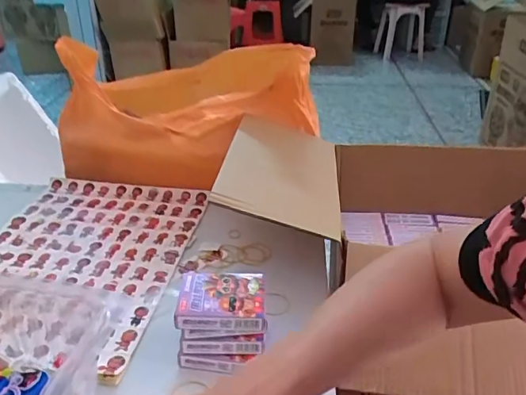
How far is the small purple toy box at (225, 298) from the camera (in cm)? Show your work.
Endpoints: (177, 302), (264, 303)
True size ≈ 9.4 cm
Size in pixels = √((264 − 177)² + (303 − 302)²) = 87 px
Focal length ≈ 490 px
Depth = focal length × true size / size in pixels = 490 × 9.4 / 87 = 52.9 cm
